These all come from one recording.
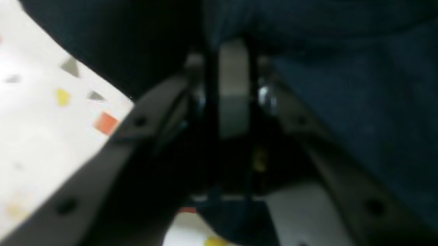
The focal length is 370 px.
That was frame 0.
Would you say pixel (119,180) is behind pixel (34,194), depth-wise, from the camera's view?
No
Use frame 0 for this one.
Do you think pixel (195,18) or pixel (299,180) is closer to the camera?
pixel (299,180)
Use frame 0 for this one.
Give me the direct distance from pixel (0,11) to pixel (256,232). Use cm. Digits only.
14.9
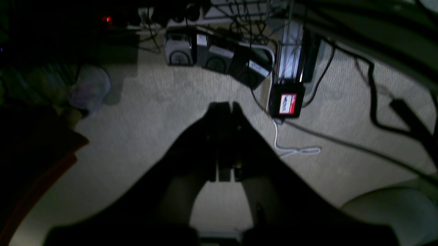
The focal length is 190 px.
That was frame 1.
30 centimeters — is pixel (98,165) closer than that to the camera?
No
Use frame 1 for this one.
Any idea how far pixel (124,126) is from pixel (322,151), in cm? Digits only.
61.1
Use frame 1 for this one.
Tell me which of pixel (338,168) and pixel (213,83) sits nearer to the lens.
pixel (213,83)
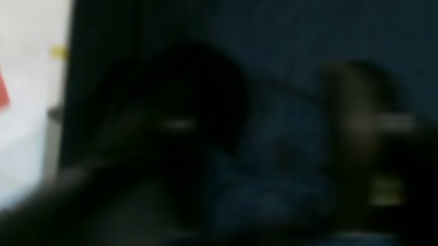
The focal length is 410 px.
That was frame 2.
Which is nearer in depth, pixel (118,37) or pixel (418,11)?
pixel (118,37)
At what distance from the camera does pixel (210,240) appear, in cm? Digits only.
15.6
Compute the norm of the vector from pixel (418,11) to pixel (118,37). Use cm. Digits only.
12.3
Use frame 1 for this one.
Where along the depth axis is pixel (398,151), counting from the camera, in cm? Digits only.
56.8
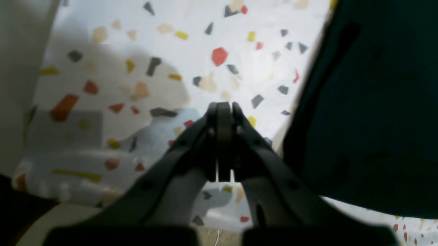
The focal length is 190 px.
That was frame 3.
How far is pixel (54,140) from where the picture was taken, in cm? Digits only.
12.5
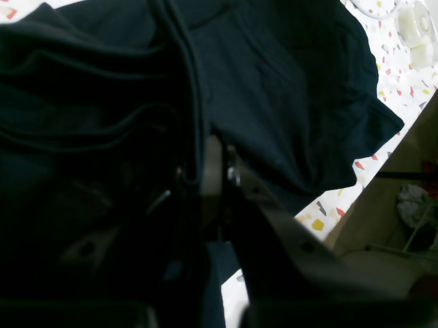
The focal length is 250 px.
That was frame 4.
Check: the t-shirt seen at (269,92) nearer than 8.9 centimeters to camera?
No
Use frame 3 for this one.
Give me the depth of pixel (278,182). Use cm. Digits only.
6.6
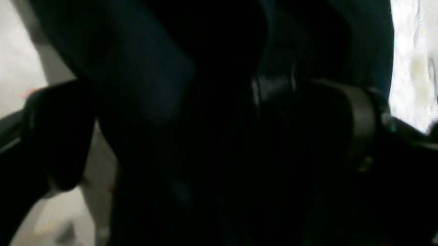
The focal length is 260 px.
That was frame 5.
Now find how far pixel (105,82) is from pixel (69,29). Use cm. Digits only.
2.1
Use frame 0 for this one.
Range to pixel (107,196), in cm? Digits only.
6.8
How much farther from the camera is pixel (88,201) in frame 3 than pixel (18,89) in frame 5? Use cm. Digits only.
4.1
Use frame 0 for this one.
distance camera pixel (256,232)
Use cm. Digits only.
17.7
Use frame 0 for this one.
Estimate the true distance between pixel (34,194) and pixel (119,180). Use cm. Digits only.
12.4
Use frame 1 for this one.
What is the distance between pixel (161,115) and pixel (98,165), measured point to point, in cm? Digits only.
34.3
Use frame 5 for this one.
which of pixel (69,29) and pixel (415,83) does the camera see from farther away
pixel (415,83)
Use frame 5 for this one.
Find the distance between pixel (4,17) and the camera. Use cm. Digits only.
8.8
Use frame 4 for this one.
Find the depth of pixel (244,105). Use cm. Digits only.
18.4
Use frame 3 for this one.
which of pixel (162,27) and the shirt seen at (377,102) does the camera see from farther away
shirt seen at (377,102)
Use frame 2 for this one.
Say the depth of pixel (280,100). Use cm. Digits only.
15.6
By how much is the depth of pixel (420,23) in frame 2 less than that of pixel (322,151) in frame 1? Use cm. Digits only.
42.5
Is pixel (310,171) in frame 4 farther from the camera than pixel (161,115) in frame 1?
No
